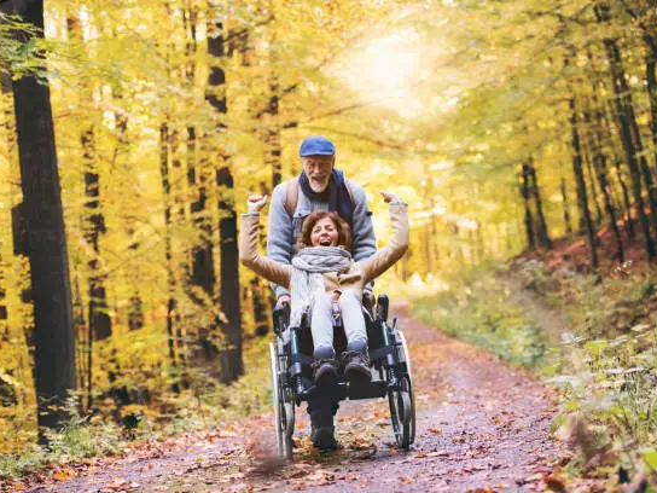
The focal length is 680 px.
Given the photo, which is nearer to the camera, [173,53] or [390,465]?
[390,465]

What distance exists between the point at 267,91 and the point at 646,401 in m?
9.56

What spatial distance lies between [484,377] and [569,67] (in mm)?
6069

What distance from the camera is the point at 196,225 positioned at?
43.4ft

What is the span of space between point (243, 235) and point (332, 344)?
111 centimetres

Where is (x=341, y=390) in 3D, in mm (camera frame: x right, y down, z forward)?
(91, 1041, 4930)

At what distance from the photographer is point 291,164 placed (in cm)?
1293

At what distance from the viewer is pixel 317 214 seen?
5.40 metres

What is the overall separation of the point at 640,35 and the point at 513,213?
1852 centimetres

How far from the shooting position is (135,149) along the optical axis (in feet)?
41.1

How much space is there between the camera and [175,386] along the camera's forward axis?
1494cm

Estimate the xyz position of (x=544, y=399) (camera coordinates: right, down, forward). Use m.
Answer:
(2.46, 1.74, 7.81)

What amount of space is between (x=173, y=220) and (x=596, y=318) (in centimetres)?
777

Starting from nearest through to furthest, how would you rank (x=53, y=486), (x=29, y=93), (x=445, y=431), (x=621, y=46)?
(x=53, y=486)
(x=445, y=431)
(x=29, y=93)
(x=621, y=46)

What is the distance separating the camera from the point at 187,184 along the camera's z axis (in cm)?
1372

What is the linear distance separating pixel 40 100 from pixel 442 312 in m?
18.3

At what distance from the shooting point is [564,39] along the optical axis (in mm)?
10816

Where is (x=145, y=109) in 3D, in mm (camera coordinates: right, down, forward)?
(-2415, -1809, 8999)

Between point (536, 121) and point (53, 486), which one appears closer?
point (53, 486)

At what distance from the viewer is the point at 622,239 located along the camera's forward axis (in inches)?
753

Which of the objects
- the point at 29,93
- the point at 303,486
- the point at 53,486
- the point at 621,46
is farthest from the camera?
the point at 621,46

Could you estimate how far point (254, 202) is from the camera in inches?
212

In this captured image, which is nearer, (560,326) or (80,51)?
(80,51)
